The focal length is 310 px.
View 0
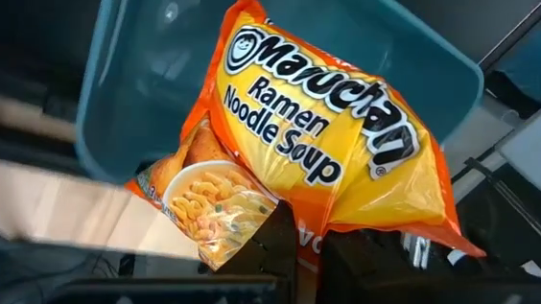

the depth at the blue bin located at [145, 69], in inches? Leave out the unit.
8.2
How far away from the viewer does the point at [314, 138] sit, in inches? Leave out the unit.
3.5
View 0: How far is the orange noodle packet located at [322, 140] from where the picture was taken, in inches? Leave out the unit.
3.4
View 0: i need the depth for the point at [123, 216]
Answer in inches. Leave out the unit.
12.0
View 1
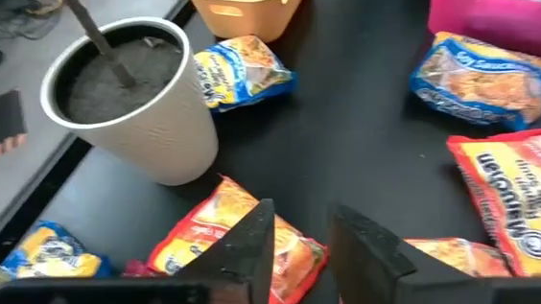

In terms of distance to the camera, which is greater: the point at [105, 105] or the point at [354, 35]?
point at [354, 35]
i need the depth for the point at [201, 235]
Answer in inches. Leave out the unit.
10.9
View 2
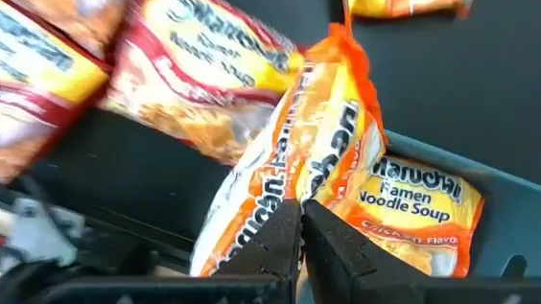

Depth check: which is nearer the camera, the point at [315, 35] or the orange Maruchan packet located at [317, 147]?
orange Maruchan packet located at [317, 147]
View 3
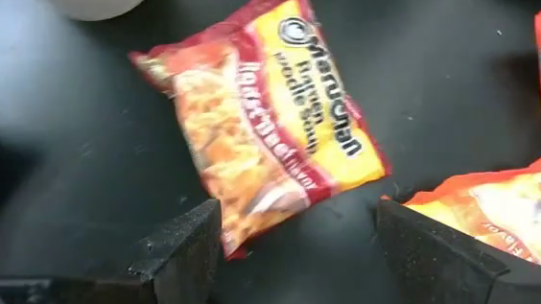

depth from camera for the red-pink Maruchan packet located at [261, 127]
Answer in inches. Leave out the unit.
6.8
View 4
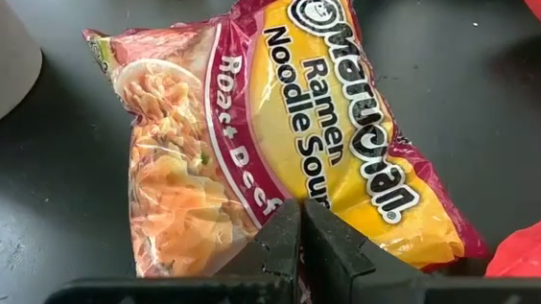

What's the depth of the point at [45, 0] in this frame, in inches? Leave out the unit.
9.1
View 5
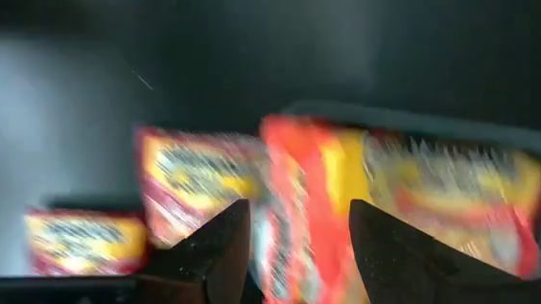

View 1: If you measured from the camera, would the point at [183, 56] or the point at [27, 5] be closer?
point at [183, 56]
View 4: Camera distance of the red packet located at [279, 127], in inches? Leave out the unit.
4.2
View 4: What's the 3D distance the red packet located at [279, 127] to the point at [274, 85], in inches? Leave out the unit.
0.6
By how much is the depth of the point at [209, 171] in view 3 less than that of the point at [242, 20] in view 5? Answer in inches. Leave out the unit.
3.7
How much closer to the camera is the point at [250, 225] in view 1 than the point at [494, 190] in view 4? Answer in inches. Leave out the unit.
1.4
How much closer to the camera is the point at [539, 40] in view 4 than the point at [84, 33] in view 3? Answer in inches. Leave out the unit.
3.0
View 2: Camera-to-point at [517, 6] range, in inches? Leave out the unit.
10.0
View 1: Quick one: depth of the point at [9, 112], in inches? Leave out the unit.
74.5
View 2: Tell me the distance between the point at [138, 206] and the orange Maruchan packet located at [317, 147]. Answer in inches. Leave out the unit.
8.2
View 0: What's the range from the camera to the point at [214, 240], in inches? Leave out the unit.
4.1
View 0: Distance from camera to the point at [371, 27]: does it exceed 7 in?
Yes.
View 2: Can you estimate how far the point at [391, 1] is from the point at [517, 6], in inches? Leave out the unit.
4.8
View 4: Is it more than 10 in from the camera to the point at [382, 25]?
No.
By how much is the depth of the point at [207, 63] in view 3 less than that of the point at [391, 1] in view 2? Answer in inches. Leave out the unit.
1.7
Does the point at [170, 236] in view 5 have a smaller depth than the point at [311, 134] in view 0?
No.
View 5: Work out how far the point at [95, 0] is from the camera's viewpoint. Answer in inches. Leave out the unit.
11.2
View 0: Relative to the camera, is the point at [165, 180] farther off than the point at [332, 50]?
No.
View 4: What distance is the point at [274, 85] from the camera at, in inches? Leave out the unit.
4.3
